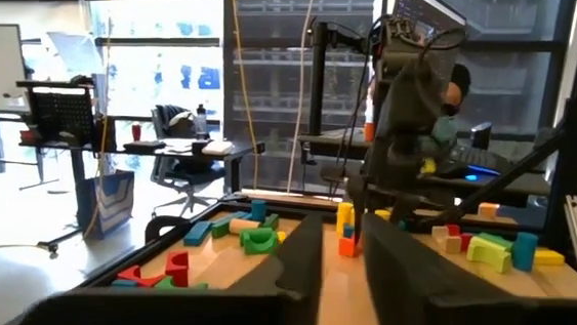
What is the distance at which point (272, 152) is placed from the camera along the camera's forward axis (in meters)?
3.564

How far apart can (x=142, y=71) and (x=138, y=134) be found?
1.288m

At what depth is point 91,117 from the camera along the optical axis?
7.208ft

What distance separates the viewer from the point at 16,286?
1.988 metres

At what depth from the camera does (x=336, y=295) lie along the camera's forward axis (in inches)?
17.95

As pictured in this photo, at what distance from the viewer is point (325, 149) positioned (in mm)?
1147

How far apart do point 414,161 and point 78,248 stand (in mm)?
2798

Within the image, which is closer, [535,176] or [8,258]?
[535,176]

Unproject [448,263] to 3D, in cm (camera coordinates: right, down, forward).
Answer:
(3.4, 2.2, 6.9)

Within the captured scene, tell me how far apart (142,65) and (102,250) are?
2078 mm

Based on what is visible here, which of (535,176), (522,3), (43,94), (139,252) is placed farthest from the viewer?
(522,3)

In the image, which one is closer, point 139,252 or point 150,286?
point 150,286

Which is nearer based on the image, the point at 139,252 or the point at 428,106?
the point at 428,106

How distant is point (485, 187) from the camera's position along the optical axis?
2.162 feet

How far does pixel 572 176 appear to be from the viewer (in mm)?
598

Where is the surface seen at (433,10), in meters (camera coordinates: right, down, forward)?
(0.497, -0.521, 1.126)

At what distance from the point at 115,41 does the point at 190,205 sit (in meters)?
2.020

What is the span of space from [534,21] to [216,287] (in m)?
3.691

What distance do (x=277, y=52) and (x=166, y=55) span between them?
1.202 m

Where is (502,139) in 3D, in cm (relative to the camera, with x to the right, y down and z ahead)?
(209.2, -22.1, 312.7)

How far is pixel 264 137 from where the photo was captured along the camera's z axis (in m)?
3.567

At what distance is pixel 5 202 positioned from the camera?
3392mm

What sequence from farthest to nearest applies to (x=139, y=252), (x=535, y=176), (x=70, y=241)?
(x=70, y=241), (x=535, y=176), (x=139, y=252)
